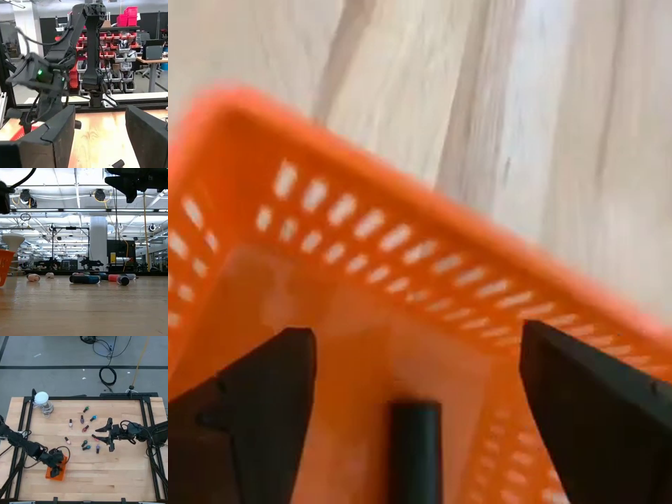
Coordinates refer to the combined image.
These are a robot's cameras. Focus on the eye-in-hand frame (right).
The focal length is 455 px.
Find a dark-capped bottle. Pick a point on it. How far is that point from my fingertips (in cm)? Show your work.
Where the fingertips would meet: pixel (416, 336), depth ≈ 11.0 cm
Dark-capped bottle: pixel (414, 447), depth ≈ 13.2 cm
Ahead = object depth − fingertip depth = 13.2 − 11.0 = 2.2 cm
Right of the fingertips ≈ 0.2 cm
Down from the fingertips ≈ 3.7 cm
Distance = √(ahead² + right² + down²) = √(2.2² + 0.2² + 3.7²) = 4.3 cm
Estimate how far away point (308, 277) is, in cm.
13.6
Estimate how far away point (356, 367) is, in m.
0.14
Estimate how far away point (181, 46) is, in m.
0.13
